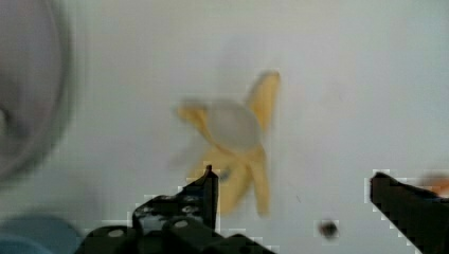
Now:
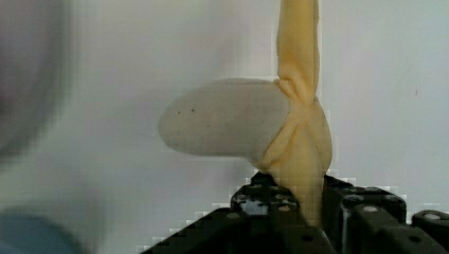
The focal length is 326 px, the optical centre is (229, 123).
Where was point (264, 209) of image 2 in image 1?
on the gripper
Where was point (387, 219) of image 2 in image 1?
on the gripper
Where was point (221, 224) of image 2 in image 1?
on the gripper
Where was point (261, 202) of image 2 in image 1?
on the gripper
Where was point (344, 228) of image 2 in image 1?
on the gripper
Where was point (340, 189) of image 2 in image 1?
on the gripper
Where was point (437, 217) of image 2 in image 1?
on the gripper
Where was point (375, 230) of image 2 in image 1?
on the gripper
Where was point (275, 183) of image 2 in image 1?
on the gripper
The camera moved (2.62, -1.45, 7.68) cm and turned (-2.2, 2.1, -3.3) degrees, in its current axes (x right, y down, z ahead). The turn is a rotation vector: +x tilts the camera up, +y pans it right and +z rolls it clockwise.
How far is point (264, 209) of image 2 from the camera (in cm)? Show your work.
In image 1: it moves with the camera, so can't triangulate
Estimated depth ≈ 11.2 cm
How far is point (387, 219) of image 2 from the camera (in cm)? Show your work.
In image 1: it moves with the camera, so can't triangulate
Estimated depth ≈ 10.7 cm
